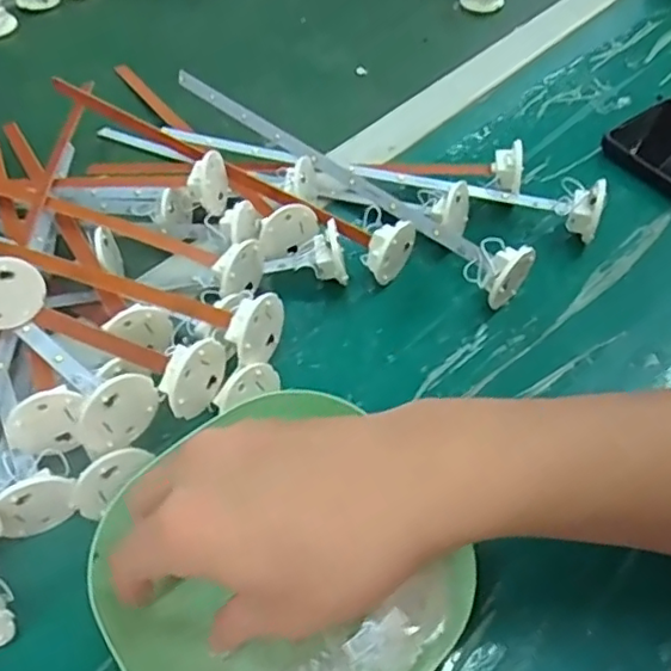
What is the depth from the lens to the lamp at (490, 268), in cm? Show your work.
Edge pixels: (182, 85), (534, 264)
Real size across the view ≈ 25.8 cm
Apparent size = √((534 − 182)² + (264 − 85)²) = 395 px
Focal length ≈ 680 px
Distance from the camera = focal length × real size / apparent size = 680 × 25.8 / 395 = 44.4 cm
